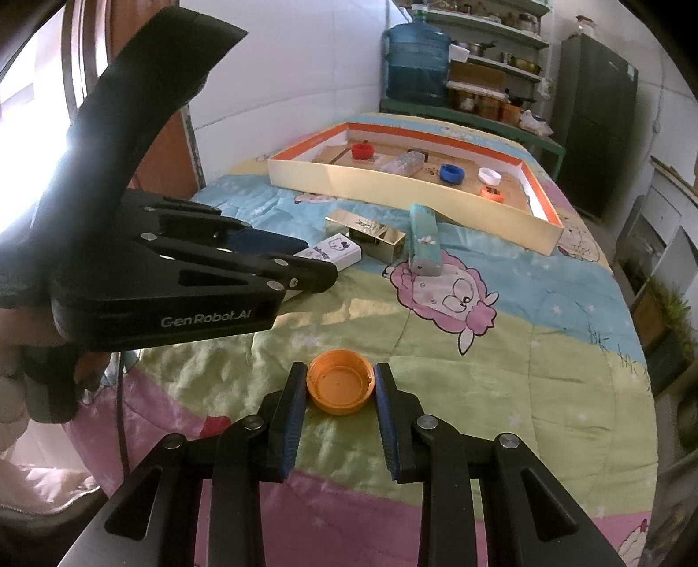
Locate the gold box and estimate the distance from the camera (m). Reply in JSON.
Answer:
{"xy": [369, 234], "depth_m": 0.186}

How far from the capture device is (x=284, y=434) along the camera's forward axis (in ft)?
0.223

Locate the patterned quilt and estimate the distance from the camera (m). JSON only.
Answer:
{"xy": [501, 373], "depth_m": 0.126}

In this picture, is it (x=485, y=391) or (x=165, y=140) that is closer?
(x=485, y=391)

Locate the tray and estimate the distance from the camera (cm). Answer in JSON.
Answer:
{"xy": [391, 186], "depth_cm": 23.0}

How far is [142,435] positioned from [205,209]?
5.20 inches

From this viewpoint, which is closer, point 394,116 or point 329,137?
point 329,137

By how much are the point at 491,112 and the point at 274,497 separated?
1.299 meters

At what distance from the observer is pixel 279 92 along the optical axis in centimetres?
37.3

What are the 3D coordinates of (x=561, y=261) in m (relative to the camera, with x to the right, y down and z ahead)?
(0.202, -0.024, 0.201)

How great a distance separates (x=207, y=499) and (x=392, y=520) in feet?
0.269

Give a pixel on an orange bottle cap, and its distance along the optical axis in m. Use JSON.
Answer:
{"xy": [339, 387], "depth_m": 0.116}

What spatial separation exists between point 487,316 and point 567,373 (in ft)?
0.225

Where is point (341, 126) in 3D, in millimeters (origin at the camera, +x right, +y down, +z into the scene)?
(-11, -257, 390)

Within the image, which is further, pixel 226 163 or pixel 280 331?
pixel 226 163

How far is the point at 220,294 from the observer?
0.076m

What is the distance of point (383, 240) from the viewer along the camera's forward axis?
182mm

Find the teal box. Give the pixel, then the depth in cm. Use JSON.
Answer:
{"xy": [422, 241], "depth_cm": 18.9}

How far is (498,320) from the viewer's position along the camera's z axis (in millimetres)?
152

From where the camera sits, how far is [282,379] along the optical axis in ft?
0.410

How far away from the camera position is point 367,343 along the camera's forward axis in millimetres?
141

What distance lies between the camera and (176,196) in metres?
0.266
